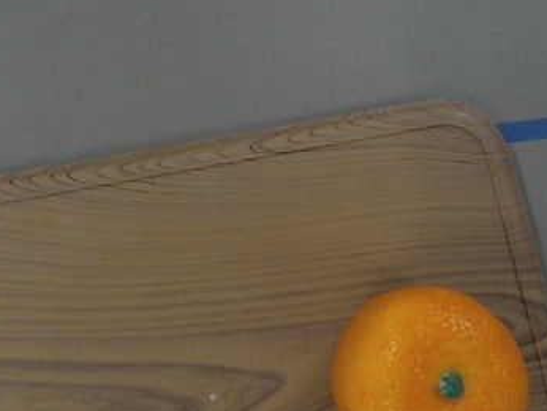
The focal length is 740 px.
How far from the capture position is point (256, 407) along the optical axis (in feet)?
1.025

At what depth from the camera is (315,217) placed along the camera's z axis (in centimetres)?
32.6

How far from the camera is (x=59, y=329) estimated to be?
0.311 metres

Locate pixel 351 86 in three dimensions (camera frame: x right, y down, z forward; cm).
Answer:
(3.7, -5.7, 34.6)

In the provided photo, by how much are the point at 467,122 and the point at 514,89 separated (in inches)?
1.27

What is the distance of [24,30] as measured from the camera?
0.341 metres

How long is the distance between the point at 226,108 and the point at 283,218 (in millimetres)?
60

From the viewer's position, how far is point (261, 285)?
0.320 metres

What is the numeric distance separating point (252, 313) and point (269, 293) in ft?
0.037

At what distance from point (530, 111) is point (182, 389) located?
0.667 feet

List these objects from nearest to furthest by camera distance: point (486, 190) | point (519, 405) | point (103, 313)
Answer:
point (519, 405) → point (103, 313) → point (486, 190)

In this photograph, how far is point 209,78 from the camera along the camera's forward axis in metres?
0.343

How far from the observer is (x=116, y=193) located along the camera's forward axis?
0.321 m

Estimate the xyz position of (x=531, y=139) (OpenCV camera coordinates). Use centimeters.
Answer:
(12.1, -3.1, 34.6)

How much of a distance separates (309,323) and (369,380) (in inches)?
2.13

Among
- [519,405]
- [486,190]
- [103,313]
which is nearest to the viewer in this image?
[519,405]

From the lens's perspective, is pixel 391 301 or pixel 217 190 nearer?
pixel 391 301

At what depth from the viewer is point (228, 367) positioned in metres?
0.314

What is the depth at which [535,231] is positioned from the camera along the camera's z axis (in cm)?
34.0

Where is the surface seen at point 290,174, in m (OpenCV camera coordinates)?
(0.007, -0.014, 0.328)

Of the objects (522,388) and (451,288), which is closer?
(522,388)

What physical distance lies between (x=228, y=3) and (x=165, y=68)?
45 mm

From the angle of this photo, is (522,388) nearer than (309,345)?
Yes
